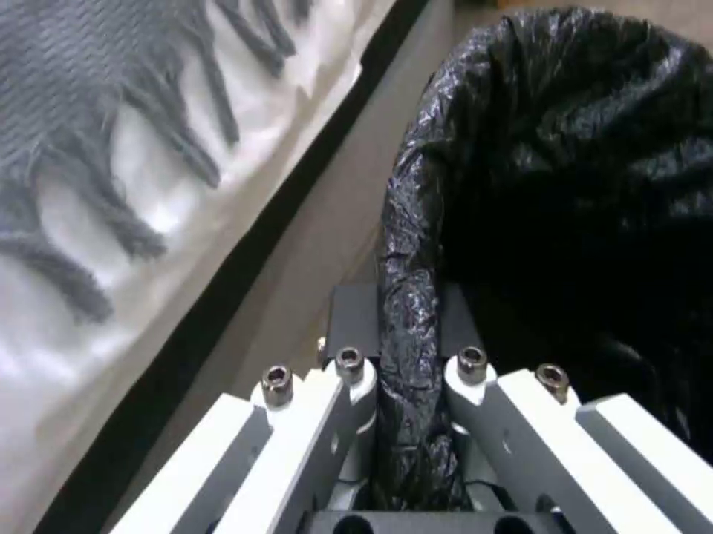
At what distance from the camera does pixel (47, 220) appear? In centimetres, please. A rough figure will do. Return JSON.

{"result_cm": 25}

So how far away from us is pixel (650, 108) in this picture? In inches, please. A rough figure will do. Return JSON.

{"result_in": 5}

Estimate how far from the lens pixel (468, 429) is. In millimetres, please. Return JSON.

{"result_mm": 95}

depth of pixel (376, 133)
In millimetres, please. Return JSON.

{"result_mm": 740}

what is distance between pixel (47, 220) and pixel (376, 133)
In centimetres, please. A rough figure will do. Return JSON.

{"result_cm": 58}

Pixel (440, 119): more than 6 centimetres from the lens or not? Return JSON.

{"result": true}

